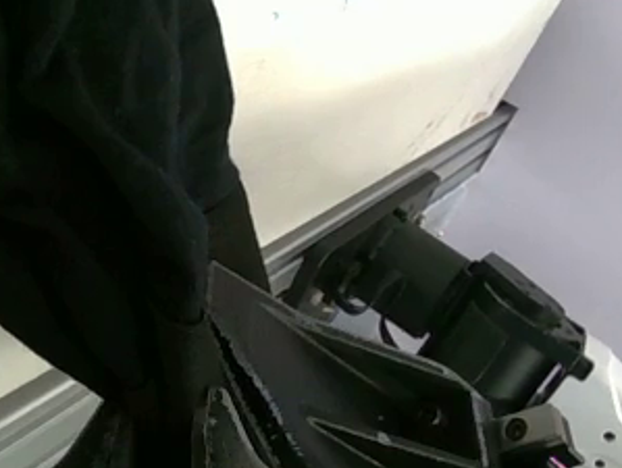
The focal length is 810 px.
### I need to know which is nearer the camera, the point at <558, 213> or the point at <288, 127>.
The point at <288, 127>

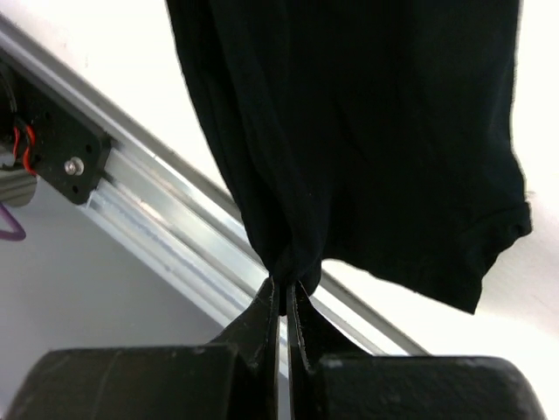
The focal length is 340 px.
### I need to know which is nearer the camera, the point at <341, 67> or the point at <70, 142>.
The point at <341, 67>

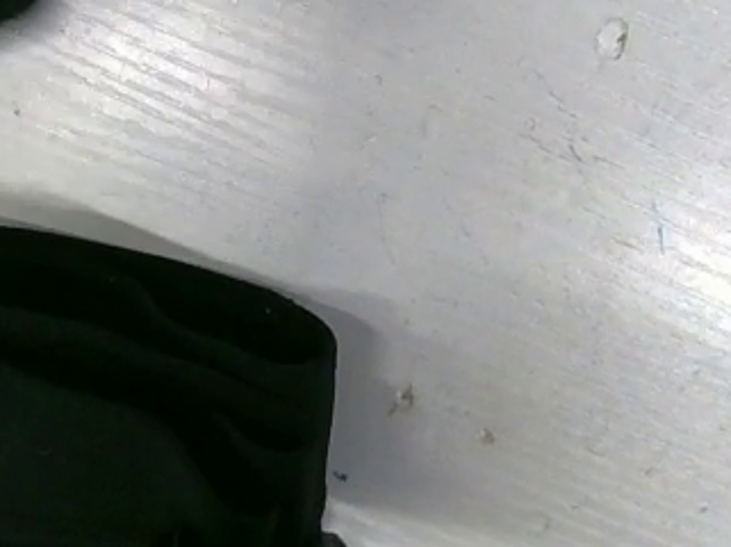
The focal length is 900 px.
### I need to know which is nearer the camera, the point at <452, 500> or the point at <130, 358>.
The point at <130, 358>

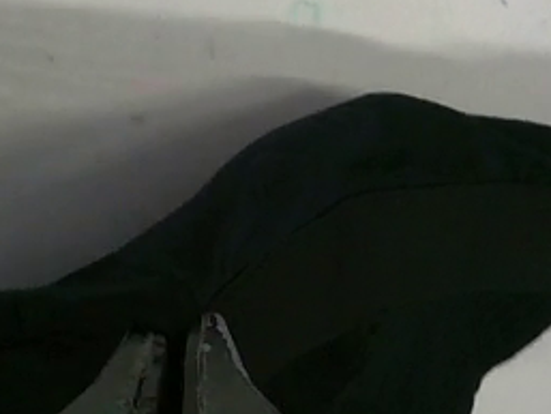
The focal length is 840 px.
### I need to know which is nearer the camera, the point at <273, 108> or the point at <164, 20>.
The point at <164, 20>

